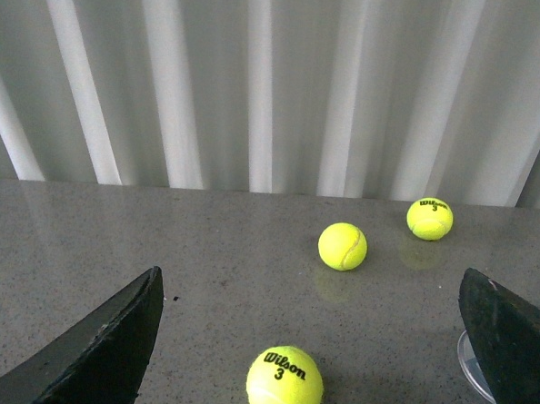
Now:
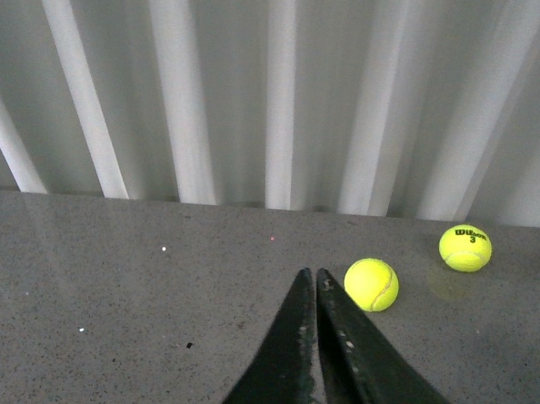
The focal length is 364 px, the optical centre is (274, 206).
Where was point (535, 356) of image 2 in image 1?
hidden
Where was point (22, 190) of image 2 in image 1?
[20, 178]
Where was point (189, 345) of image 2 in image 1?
[176, 298]
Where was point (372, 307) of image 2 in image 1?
[342, 264]
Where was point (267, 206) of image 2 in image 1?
[251, 190]
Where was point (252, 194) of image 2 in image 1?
[237, 180]
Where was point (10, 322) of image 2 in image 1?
[10, 282]
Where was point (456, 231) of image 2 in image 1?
[421, 203]
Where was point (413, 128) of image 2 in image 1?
[380, 113]
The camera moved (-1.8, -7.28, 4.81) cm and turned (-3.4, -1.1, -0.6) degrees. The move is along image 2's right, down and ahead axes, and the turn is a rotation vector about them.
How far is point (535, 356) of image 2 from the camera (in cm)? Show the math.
In image 1: hidden, so can't triangulate
Estimated depth ≈ 41.8 cm
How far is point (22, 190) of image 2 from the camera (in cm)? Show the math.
In image 1: (20, 178)
Lens distortion: small
Without the rotation = (20, 178) rotated by (3.4, 1.1, 0.6) degrees = (29, 154)
Parallax in y = 154 - 190 = -36 px
Pixels from centre = 154 - 206 = -52 px
Depth = (focal length · move down - pixels from centre · move ahead) / parallax = (364 · (-7.28) - (-52) · 4.81) / (-36) = (-2649.92 - (-250.12)) / (-36) = -2399.8 / (-36) = 66.7 cm
